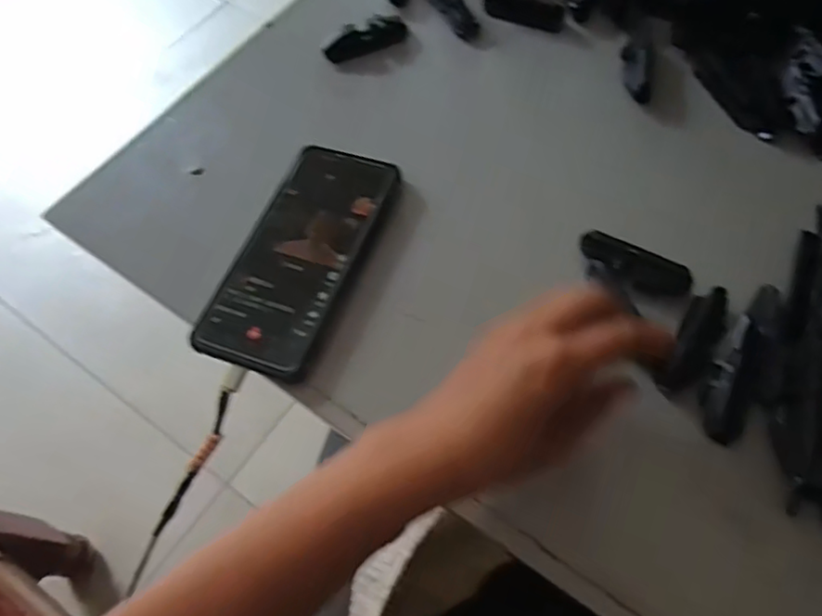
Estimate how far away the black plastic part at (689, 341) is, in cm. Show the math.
Endpoints: (720, 286), (668, 396)
Actual size ≈ 7.1 cm
Apparent size = sqrt((720 - 668)^2 + (396 - 286)^2) = 122 px
Focal length ≈ 620 px
Distance = focal length * actual size / apparent size = 620 * 7.1 / 122 = 36.1 cm
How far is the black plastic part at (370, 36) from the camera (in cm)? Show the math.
Endpoints: (322, 52), (405, 23)
Actual size ≈ 7.1 cm
Apparent size = sqrt((405 - 322)^2 + (52 - 23)^2) = 88 px
Distance = focal length * actual size / apparent size = 620 * 7.1 / 88 = 50.0 cm
